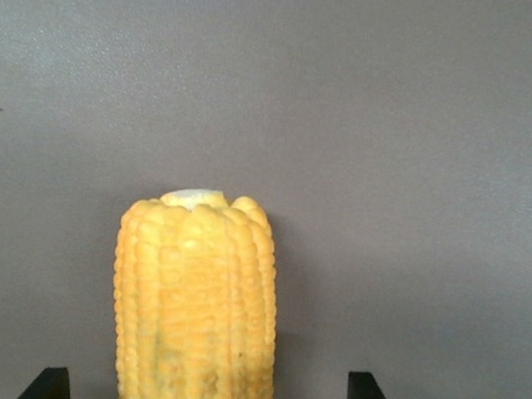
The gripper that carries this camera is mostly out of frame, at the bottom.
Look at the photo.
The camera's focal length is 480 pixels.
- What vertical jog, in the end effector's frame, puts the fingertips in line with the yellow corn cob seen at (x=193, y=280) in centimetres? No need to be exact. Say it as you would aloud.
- up: four centimetres
